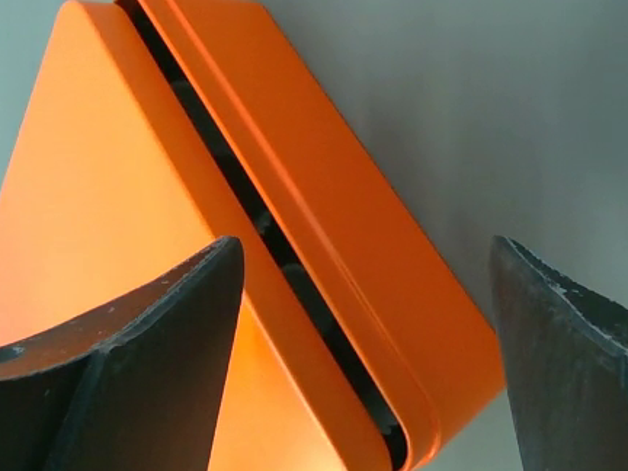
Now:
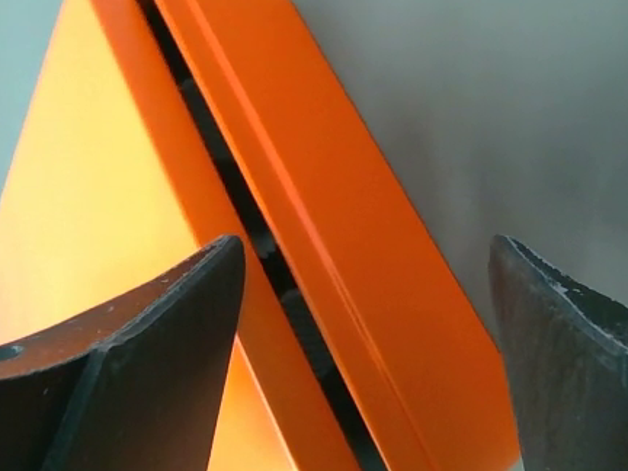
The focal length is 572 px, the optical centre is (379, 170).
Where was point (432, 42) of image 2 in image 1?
[393, 32]
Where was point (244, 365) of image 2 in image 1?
[251, 316]
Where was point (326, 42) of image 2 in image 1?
[297, 41]
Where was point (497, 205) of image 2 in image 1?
[461, 170]
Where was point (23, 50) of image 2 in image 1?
out of view
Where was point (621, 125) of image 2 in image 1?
[559, 89]
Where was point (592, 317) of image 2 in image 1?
on the gripper
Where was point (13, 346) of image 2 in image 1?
on the gripper
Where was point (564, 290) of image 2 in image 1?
on the gripper
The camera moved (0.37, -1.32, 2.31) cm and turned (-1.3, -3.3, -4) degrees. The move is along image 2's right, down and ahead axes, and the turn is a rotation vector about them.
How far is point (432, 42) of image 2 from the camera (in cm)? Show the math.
Match in image 1: (393, 32)
Lens distortion: small
Corrected for the turn = (393, 32) rotated by (1.3, 3.3, 4) degrees = (436, 20)
Parallax in y = 20 − 42 = -22 px
Pixels from centre = 20 − 170 = -150 px
Depth = (focal length × move down − pixels from centre × move ahead) / parallax = (572 × (-1.32) − (-150) × 2.31) / (-22) = (-755.04 − (-346.5)) / (-22) = -408.54 / (-22) = 18.6 cm
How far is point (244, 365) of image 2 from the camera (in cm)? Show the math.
Match in image 1: (251, 316)
Lens distortion: small
Corrected for the turn = (251, 316) rotated by (1.3, 3.3, 4) degrees = (277, 293)
Parallax in y = 293 − 365 = -72 px
Pixels from centre = 293 − 170 = 123 px
Depth = (focal length × move down − pixels from centre × move ahead) / parallax = (572 × (-1.32) − 123 × 2.31) / (-72) = (-755.04 − 284.13) / (-72) = -1039.17 / (-72) = 14.4 cm
